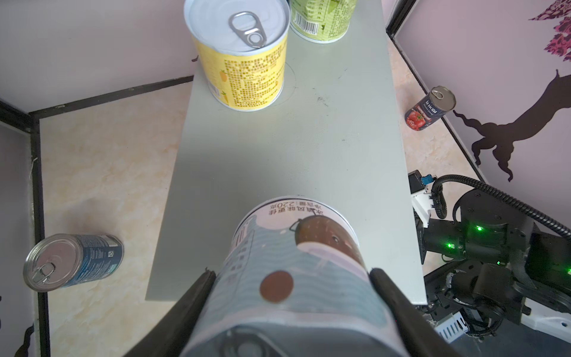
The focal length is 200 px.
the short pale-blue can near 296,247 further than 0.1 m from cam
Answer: No.
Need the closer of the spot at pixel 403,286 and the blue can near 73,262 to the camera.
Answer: The spot at pixel 403,286.
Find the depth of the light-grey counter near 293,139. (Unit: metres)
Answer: About 0.186 m.
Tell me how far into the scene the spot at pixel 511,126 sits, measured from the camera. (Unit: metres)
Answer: About 0.552 m.
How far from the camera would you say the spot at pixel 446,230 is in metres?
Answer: About 0.343 m.
